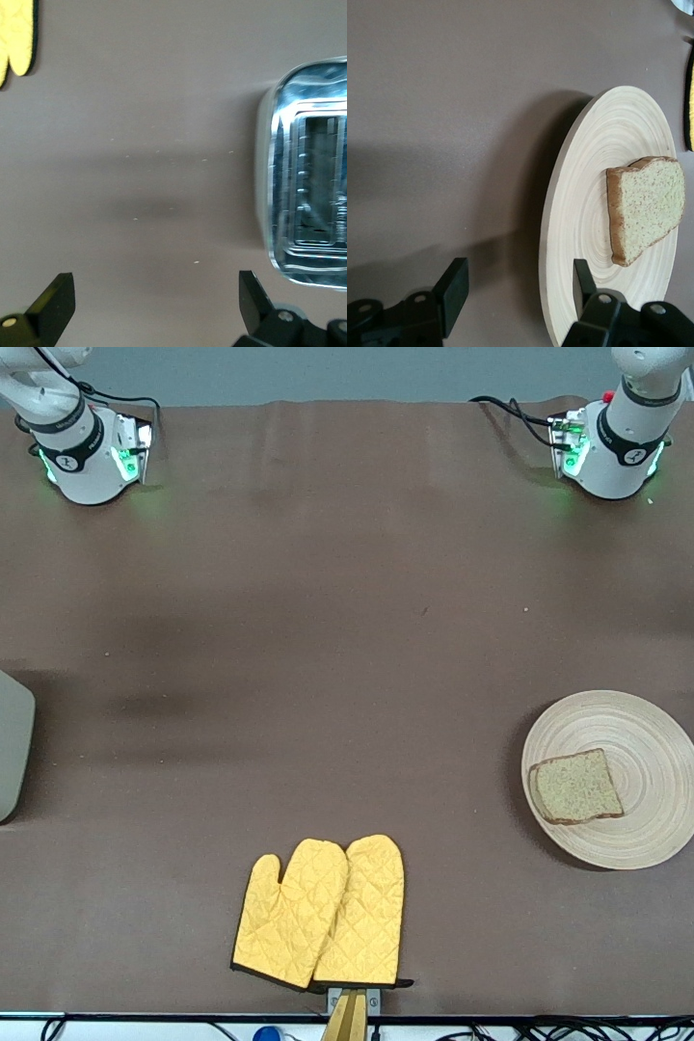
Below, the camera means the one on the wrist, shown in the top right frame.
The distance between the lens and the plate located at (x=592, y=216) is 299 mm.
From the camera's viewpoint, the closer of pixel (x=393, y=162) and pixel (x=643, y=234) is pixel (x=393, y=162).
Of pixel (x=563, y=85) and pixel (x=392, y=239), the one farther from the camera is pixel (x=563, y=85).
